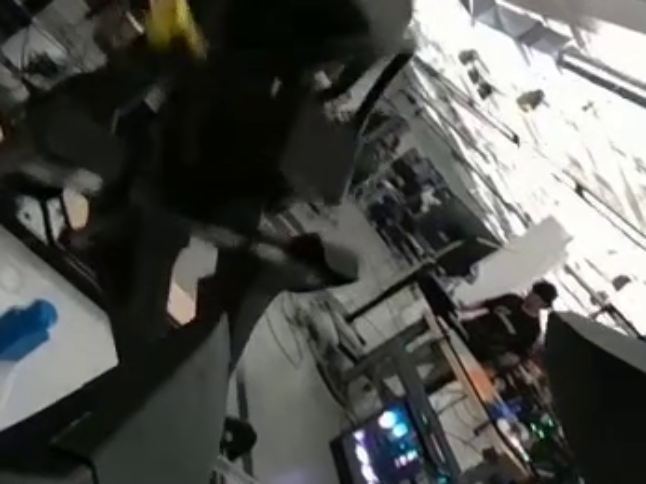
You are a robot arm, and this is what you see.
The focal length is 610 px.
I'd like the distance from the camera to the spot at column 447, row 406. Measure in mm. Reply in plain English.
From the viewpoint of this photo, the spot at column 447, row 406 is 3644 mm away.

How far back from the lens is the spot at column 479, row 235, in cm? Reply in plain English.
Looking through the camera, the spot at column 479, row 235 is about 424.7 cm away.

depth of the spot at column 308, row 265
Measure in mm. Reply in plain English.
From where the picture was taken, the spot at column 308, row 265 is about 314 mm away.

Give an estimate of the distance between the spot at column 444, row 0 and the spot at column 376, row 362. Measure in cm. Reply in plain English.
Taking depth into account, the spot at column 444, row 0 and the spot at column 376, row 362 are 321.8 cm apart.

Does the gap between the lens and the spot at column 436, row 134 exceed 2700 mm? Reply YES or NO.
YES

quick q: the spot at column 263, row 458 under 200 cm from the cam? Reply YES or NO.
NO

